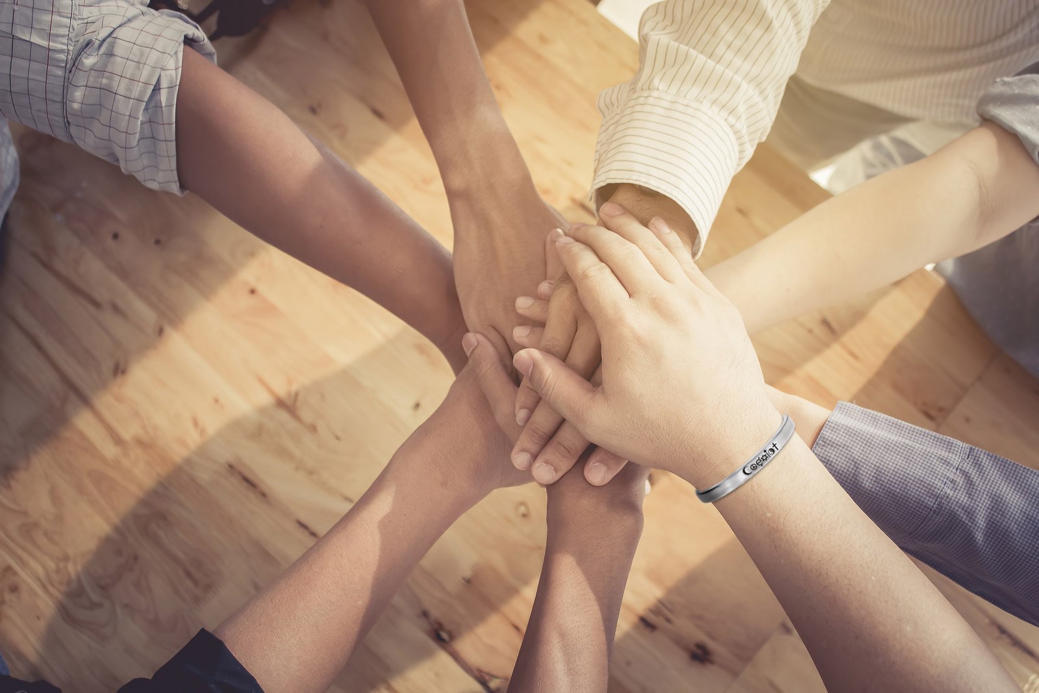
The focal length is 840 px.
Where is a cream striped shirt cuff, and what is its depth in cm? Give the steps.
Location: (669, 155)
Edges: (605, 119), (727, 186)
Apparent span = sqrt((727 - 605)^2 + (186 - 119)^2) = 139 px
Real span ≈ 9.3 cm
Depth = focal length * real span / apparent span = 840 * 9.3 / 139 = 56.2 cm
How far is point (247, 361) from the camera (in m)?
0.688
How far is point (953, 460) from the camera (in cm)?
53.2
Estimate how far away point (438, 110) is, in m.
0.635
